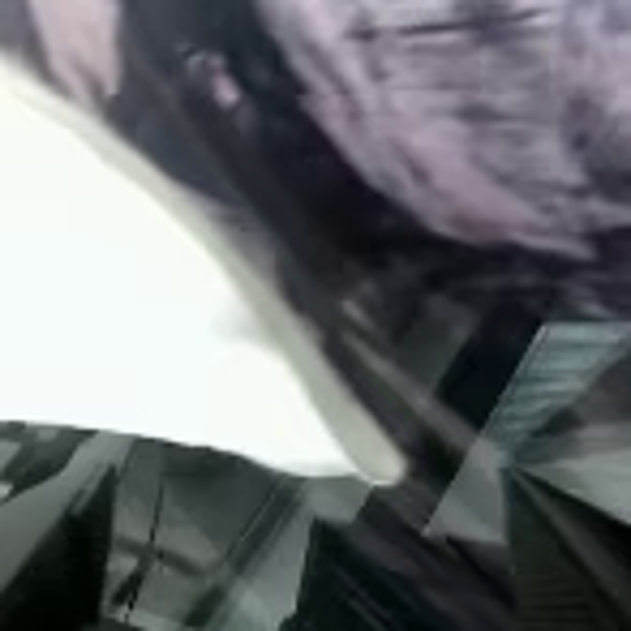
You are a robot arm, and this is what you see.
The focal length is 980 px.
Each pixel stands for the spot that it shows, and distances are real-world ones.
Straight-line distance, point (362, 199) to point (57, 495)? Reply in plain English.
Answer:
The estimated distance from point (57, 495) to point (362, 199) is 8.5 cm.
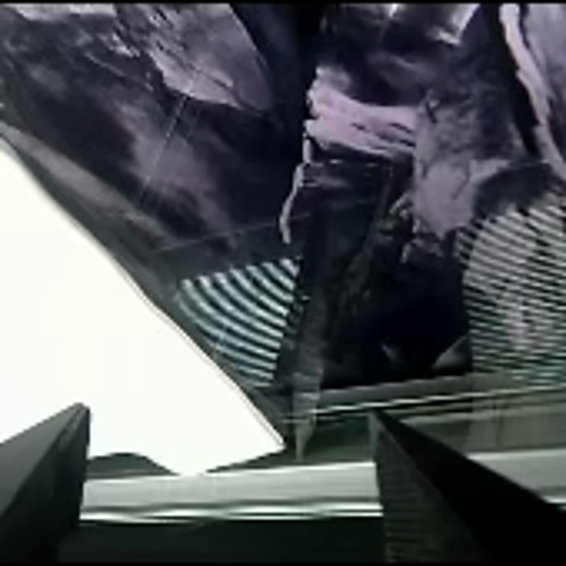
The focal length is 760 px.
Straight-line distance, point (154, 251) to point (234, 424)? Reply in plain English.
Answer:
The estimated distance from point (234, 424) to point (154, 251) is 9.9 cm.
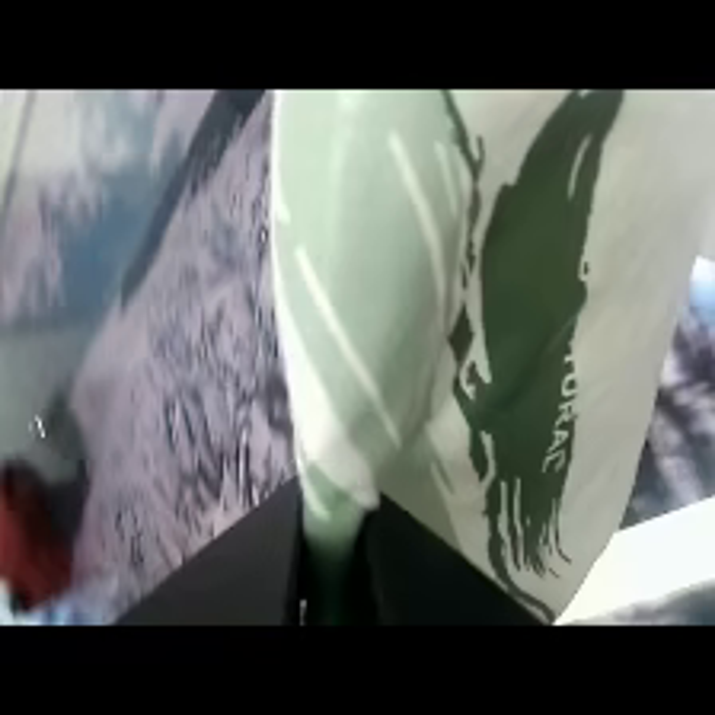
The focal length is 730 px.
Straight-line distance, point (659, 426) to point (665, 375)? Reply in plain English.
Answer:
The estimated distance from point (665, 375) to point (659, 426) is 2.8 cm.
